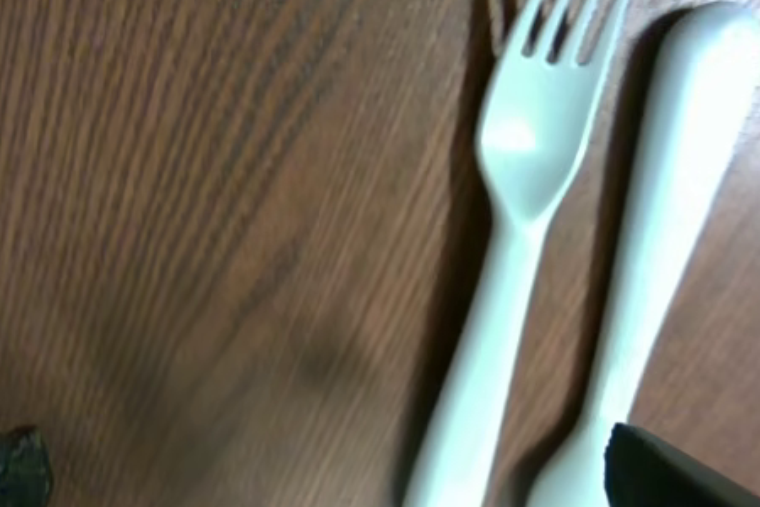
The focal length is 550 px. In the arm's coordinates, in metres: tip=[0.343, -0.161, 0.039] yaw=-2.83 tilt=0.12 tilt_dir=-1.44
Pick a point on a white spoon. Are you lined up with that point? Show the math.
White spoon: pixel (708, 66)
Going straight down, the gripper lands at: (310, 336)
Error right in the picture ≈ 0.083 m
Error up in the picture ≈ 0.067 m
Picture right, in the arm's axes = (cos(yaw), sin(yaw)) = (cos(-2.83), sin(-2.83)) = (-0.952, -0.307)
Picture up, in the arm's axes = (-sin(yaw), cos(yaw)) = (0.307, -0.952)
Move = error right * picture right + error up * picture up = 0.083 * (-0.952, -0.307) + 0.067 * (0.307, -0.952) = (-0.058, -0.089) m
New position = tip + move = (0.343, -0.161) + (-0.058, -0.089) = (0.285, -0.250) m
Distance to move = sqrt((-0.058)^2 + (-0.089)^2) = 0.106 m
Lined up (within 0.02 m)? 0.106 >= 0.02, so no
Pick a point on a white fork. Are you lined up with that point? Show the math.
White fork: pixel (542, 98)
Going straight down, the gripper lands at: (310, 336)
Error right in the picture ≈ 0.050 m
Error up in the picture ≈ 0.060 m
Picture right, in the arm's axes = (cos(yaw), sin(yaw)) = (cos(-2.83), sin(-2.83)) = (-0.952, -0.307)
Picture up, in the arm's axes = (-sin(yaw), cos(yaw)) = (0.307, -0.952)
Move = error right * picture right + error up * picture up = 0.050 * (-0.952, -0.307) + 0.060 * (0.307, -0.952) = (-0.029, -0.072) m
New position = tip + move = (0.343, -0.161) + (-0.029, -0.072) = (0.314, -0.233) m
Distance to move = sqrt((-0.029)^2 + (-0.072)^2) = 0.078 m
Lined up (within 0.02 m)? 0.078 >= 0.02, so no
